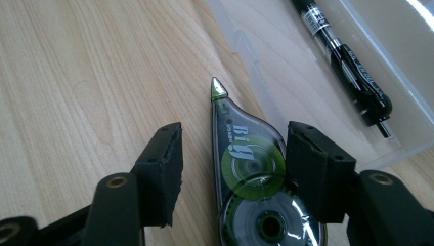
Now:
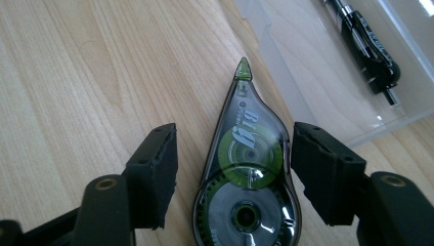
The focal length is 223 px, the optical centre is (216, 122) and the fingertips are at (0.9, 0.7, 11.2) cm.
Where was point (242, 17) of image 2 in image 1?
[232, 52]
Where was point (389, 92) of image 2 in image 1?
[382, 125]
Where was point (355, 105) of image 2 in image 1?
[349, 136]
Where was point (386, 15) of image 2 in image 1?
[374, 49]
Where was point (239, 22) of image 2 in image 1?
[229, 56]
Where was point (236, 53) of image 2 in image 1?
[227, 88]
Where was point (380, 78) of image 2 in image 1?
[372, 110]
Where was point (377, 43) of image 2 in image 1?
[366, 76]
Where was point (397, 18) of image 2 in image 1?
[385, 52]
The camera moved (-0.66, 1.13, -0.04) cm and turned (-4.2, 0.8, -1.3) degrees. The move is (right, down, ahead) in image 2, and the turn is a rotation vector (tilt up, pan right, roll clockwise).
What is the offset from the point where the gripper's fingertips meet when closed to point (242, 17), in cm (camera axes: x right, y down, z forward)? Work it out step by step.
In image 1: (232, 52)
Lens distortion: small
Corrected for the turn = (232, 52) rotated by (4.2, -0.8, 1.3) degrees = (231, 34)
Disparity in y = 34 - 17 = 17 px
Pixels from centre = 34 - 122 = -88 px
Depth = (focal length · move down - pixels from centre · move ahead) / disparity = (223 · 1.13 - (-88) · (-0.04)) / 17 = (251.99 - 3.52) / 17 = 248.47 / 17 = 14.6 cm
Right of the camera = (x - centre x) · depth / focal length = (242 - 216) · 14.6 / 223 = 1.7 cm
Down from the camera = (y - centre y) · depth / focal length = (17 - 122) · 14.6 / 223 = -6.9 cm
From the fingertips = (right, down, depth) - fingertips = (1.7, -6.9, 14.6) - (0.9, 0.7, 11.2) = (0.8, -7.6, 3.4) cm
Would closing now pinch that exact spot? no
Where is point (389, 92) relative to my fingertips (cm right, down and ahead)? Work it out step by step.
In image 1: (382, 125)
Lens distortion: small
Corrected for the turn = (382, 125) rotated by (4.2, -0.8, 1.3) degrees = (377, 112)
Disparity in y = 112 - 92 = 20 px
Pixels from centre = 112 - 122 = -10 px
Depth = (focal length · move down - pixels from centre · move ahead) / disparity = (223 · 1.13 - (-10) · (-0.04)) / 20 = (251.99 - 0.4) / 20 = 251.59 / 20 = 12.6 cm
Right of the camera = (x - centre x) · depth / focal length = (389 - 216) · 12.6 / 223 = 9.8 cm
Down from the camera = (y - centre y) · depth / focal length = (92 - 122) · 12.6 / 223 = -1.7 cm
From the fingertips = (right, down, depth) - fingertips = (9.8, -1.7, 12.6) - (0.9, 0.7, 11.2) = (8.9, -2.4, 1.4) cm
Would closing now pinch that exact spot? no
